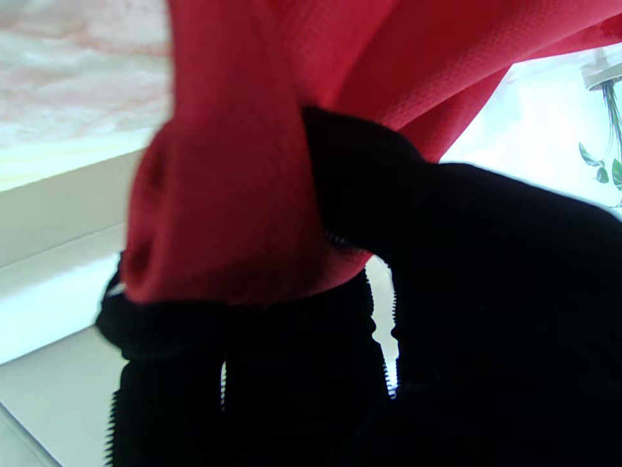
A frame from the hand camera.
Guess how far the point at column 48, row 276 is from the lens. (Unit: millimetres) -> It's roughly 323 mm from the lens.
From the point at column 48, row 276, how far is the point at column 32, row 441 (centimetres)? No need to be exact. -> approx 13 cm
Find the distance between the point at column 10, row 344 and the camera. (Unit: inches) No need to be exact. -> 12 in from the camera.
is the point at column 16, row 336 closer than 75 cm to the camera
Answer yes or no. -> Yes
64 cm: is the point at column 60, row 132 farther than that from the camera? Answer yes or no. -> No
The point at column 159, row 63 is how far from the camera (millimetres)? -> 249 mm, roughly.
